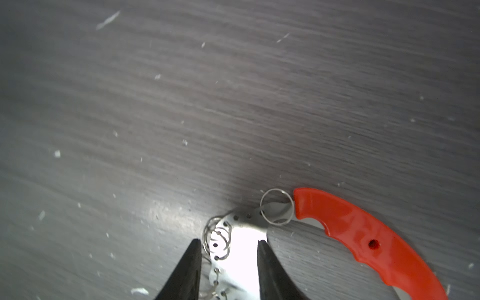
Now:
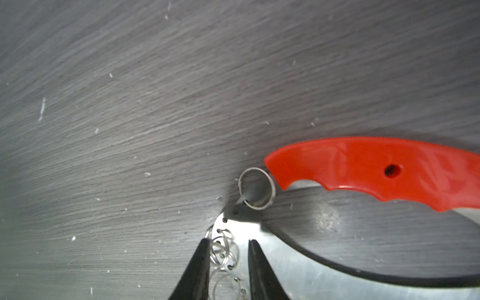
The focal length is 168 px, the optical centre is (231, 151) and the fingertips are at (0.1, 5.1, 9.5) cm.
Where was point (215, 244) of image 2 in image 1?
[215, 233]
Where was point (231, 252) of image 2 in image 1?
[228, 246]
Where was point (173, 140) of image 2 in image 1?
[227, 130]
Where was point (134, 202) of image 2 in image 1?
[154, 158]
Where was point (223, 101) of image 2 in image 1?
[286, 129]
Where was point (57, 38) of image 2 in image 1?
out of view
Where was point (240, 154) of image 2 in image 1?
[275, 174]
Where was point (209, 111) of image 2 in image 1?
[271, 129]
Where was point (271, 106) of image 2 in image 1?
[318, 155]
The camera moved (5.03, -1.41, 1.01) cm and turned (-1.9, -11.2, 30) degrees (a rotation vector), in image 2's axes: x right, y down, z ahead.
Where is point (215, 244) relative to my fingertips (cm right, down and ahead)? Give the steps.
Match in image 1: (215, 233)
Lens distortion: small
With the camera's turn undone = (215, 233) rotated by (1.9, 11.2, -30) degrees = (289, 217)
Shift in x = 289 - 215 = 74 px
Pixels from centre = 289 - 231 = 58 px
Depth = (focal length · move right - pixels from centre · move ahead) / shift = (168 · 5.03 - 58 · 1.01) / 74 = (845.04 - 58.58) / 74 = 786.46 / 74 = 10.6 cm
Right of the camera ≈ -1.0 cm
Down from the camera ≈ 5.5 cm
Offset = (right, down, depth) - fingertips = (-1.0, 5.5, 10.6) - (0.1, 5.1, 9.5) = (-1.1, 0.4, 1.1) cm
Is that point where the fingertips would close? maybe
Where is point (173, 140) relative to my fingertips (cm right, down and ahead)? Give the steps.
Match in image 1: (227, 130)
Lens distortion: small
With the camera's turn undone = (227, 130) rotated by (1.9, 11.2, -30) degrees = (247, 121)
Shift in x = 247 - 173 = 74 px
Pixels from centre = 247 - 231 = 16 px
Depth = (focal length · move right - pixels from centre · move ahead) / shift = (168 · 5.03 - 16 · 1.01) / 74 = (845.04 - 16.16) / 74 = 828.88 / 74 = 11.2 cm
Right of the camera = (x - centre x) · depth / focal length = (173 - 231) · 11.2 / 168 = -3.9 cm
Down from the camera = (y - centre y) · depth / focal length = (140 - 151) · 11.2 / 168 = -0.7 cm
Offset = (right, down, depth) - fingertips = (-3.9, -0.7, 11.2) - (0.1, 5.1, 9.5) = (-4.0, -5.8, 1.7) cm
Is that point where the fingertips would close? no
